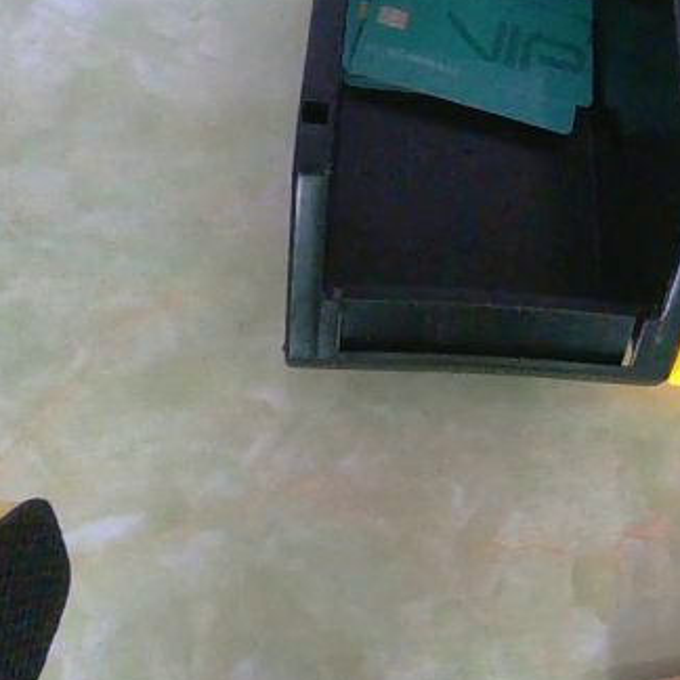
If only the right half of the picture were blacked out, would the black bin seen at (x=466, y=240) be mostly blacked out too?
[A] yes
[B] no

A

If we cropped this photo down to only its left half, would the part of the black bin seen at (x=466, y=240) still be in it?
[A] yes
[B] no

B

